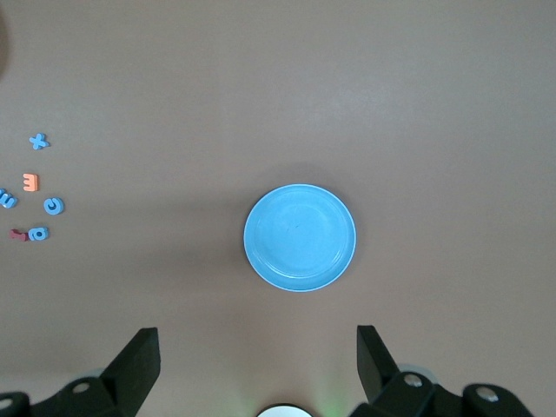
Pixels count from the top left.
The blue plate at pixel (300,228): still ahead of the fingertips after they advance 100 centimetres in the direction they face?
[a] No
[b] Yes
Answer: a
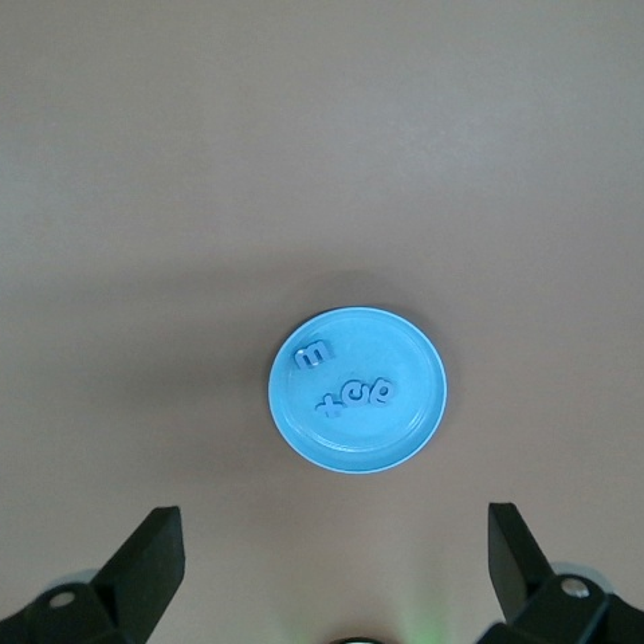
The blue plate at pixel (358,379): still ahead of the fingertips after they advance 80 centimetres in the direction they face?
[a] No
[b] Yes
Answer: a
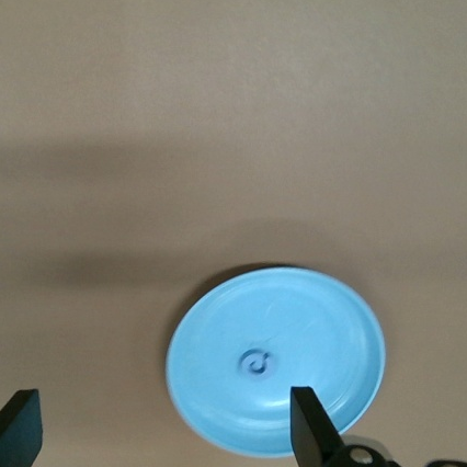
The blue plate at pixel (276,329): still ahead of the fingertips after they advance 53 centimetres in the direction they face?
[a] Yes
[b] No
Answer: b
